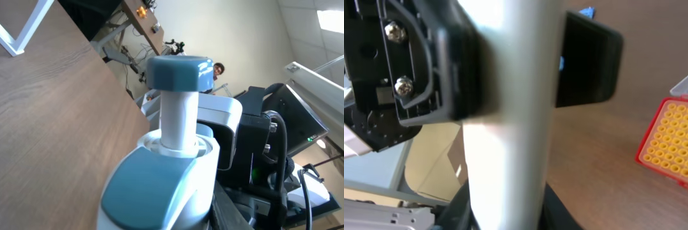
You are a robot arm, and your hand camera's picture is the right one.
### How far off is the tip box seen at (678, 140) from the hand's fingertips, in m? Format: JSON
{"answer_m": 0.22}

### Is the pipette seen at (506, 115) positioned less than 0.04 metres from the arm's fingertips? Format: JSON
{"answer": false}

